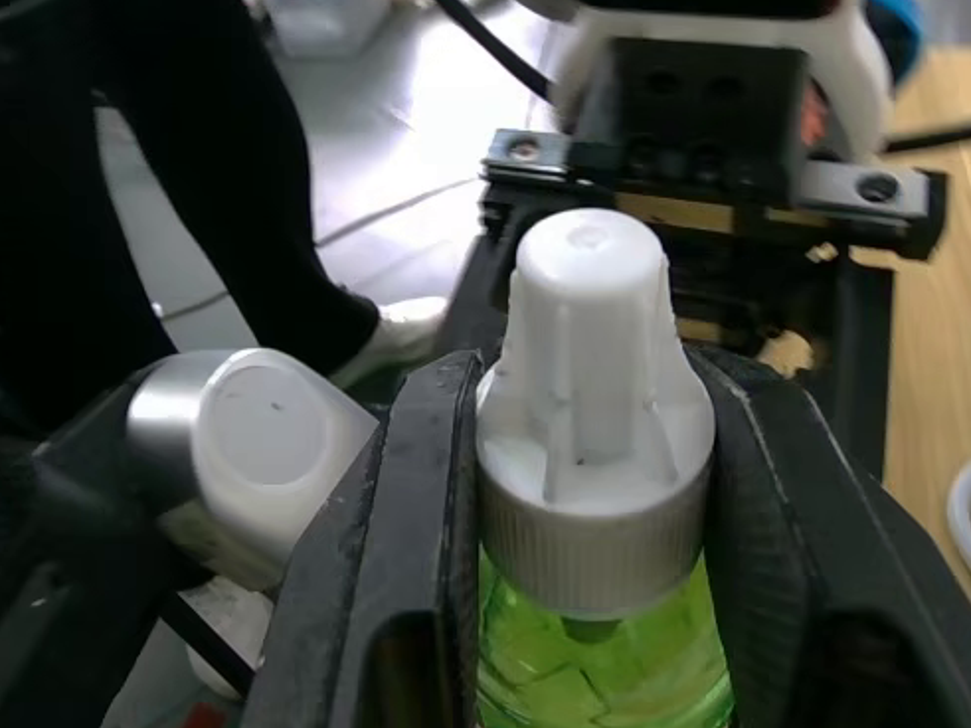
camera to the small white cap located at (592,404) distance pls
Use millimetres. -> 75 mm
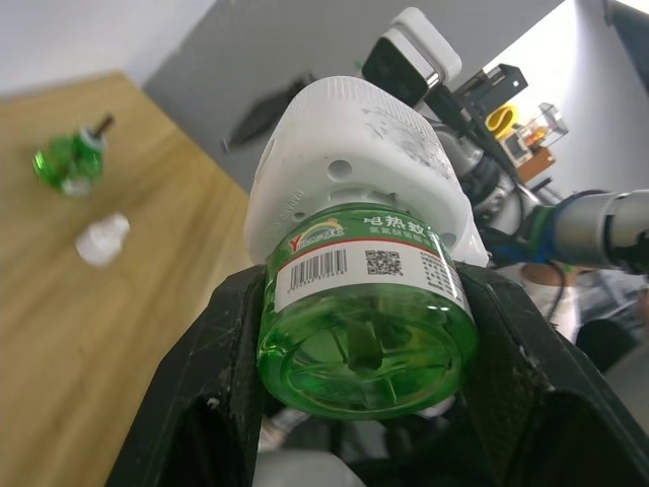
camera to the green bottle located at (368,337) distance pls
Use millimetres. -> 68 mm
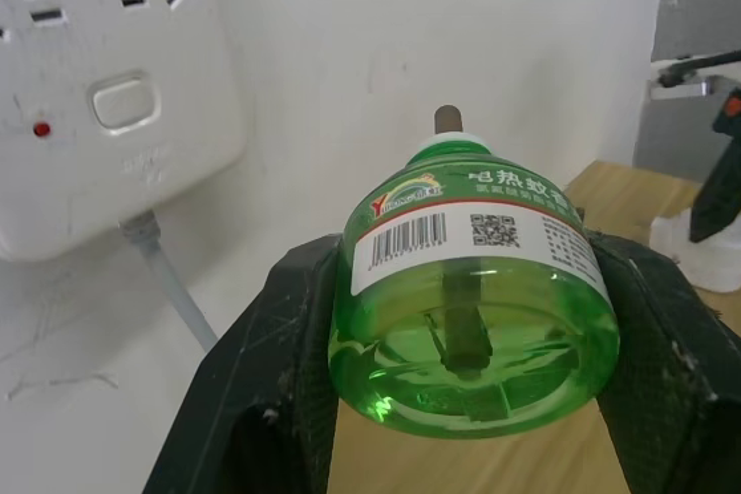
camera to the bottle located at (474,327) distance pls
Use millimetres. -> 70 mm
